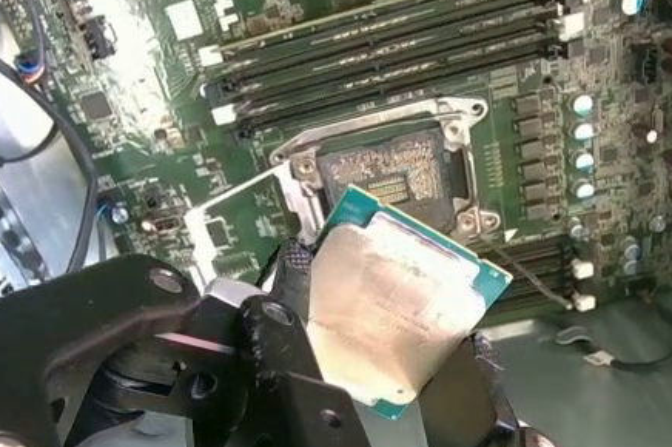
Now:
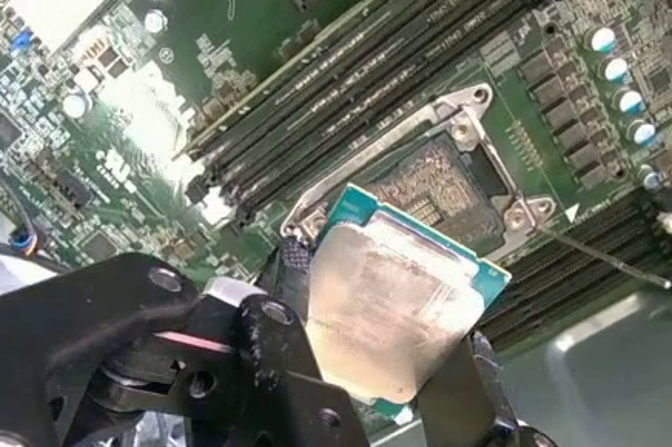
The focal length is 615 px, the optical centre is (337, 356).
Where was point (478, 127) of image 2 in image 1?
[466, 134]
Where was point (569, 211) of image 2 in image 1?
[508, 233]
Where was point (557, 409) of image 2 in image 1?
hidden
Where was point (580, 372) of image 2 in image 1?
hidden
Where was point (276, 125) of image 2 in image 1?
[304, 62]
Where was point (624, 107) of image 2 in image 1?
[578, 164]
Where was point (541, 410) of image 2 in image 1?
hidden
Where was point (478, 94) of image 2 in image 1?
[475, 108]
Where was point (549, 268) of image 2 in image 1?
hidden
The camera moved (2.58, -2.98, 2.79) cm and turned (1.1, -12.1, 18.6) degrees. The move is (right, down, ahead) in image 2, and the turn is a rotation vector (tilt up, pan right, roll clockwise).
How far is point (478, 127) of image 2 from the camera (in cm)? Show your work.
Same point in image 1: (466, 134)
Lens distortion: small
Without the rotation = (466, 134) rotated by (-1.1, 12.1, -18.6) degrees = (524, 83)
Parallax in x = 524 - 478 = 46 px
Pixels from centre = 524 - 337 = 187 px
Depth = (focal length * move right - pixels from centre * move ahead) / parallax = (615 * 2.58 - 187 * 2.79) / 46 = (1586.7 - 521.73) / 46 = 1064.97 / 46 = 23.2 cm
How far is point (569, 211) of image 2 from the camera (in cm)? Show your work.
Same point in image 1: (508, 233)
Lens distortion: small
Without the rotation = (508, 233) rotated by (-1.1, 12.1, -18.6) degrees = (603, 162)
Parallax in y = 162 - 211 = -49 px
Pixels from centre = 162 - 356 = -194 px
Depth = (focal length * move down - pixels from centre * move ahead) / parallax = (615 * (-2.98) - (-194) * 2.79) / (-49) = (-1832.7 - (-541.26)) / (-49) = -1291.44 / (-49) = 26.4 cm
